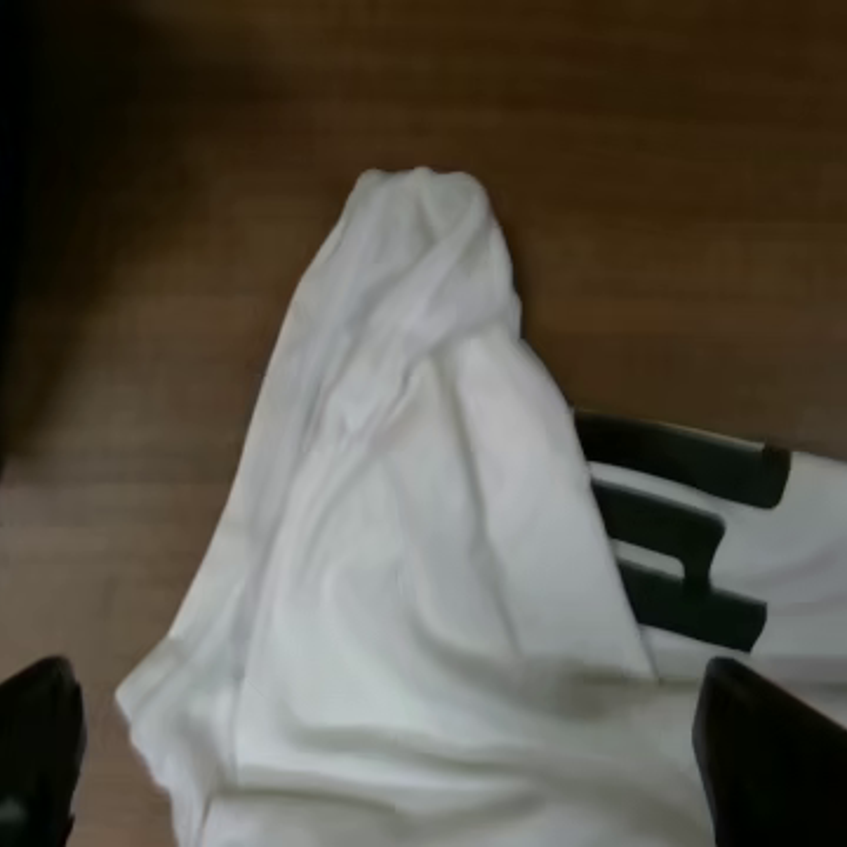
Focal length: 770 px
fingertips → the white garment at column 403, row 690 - 0.18 meters
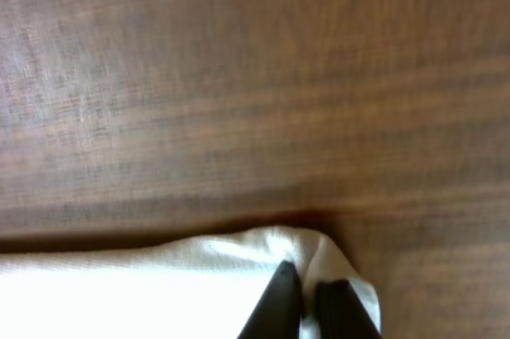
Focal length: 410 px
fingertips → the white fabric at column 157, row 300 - 0.05 meters
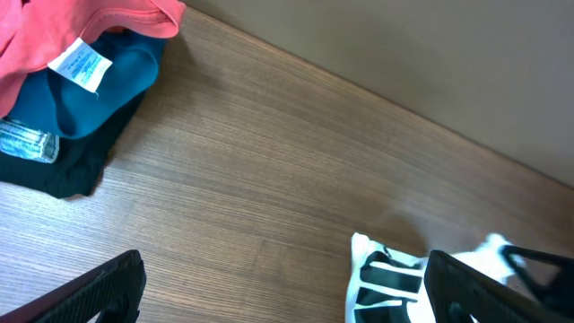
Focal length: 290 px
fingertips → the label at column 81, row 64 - 0.26 meters
